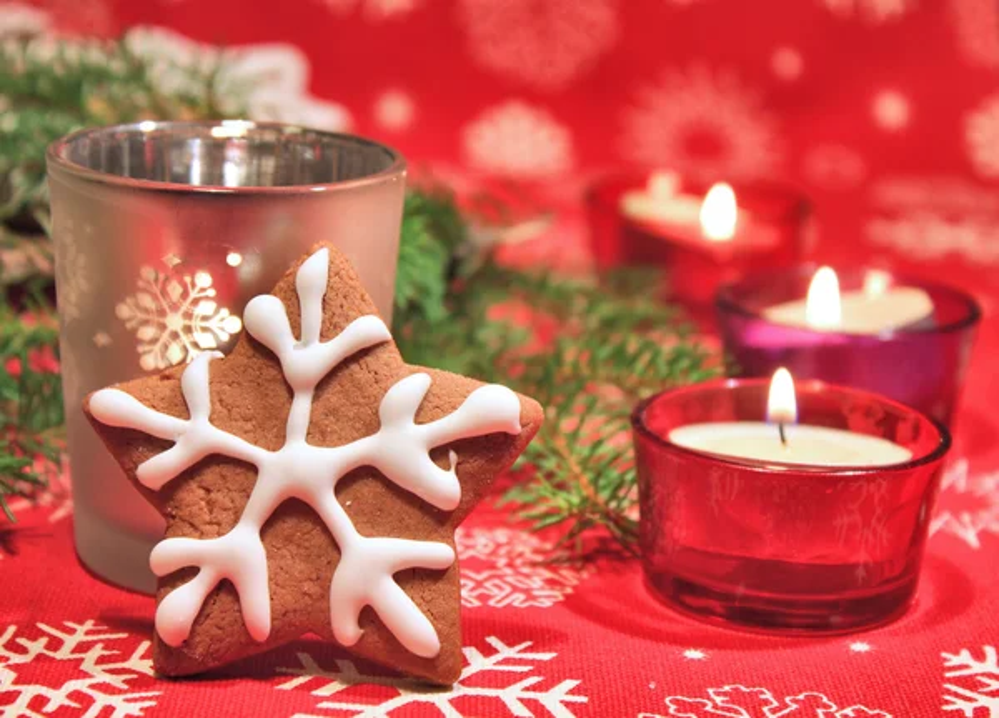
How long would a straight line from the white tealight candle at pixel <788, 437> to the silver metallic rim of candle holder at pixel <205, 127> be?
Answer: 11.4 centimetres.
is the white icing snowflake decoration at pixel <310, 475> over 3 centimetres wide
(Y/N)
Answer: Y.
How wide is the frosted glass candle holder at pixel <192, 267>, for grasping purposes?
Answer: 5.8 centimetres.
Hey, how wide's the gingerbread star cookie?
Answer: 5.7 centimetres.
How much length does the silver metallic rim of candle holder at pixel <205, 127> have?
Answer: 5.8 centimetres.
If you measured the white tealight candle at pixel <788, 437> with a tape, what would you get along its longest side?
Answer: 4.2 centimetres.
